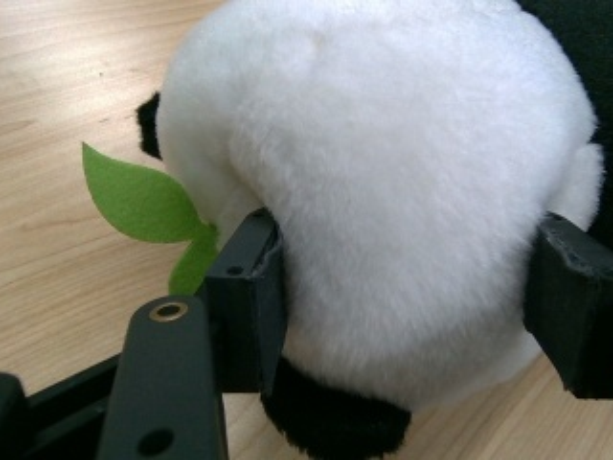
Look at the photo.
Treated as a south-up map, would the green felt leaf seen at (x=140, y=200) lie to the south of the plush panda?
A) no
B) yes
A)

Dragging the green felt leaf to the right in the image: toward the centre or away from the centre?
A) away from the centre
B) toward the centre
B)

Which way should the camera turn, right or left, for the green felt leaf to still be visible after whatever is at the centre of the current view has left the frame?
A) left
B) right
A)

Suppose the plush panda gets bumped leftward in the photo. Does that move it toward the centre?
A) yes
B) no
A)

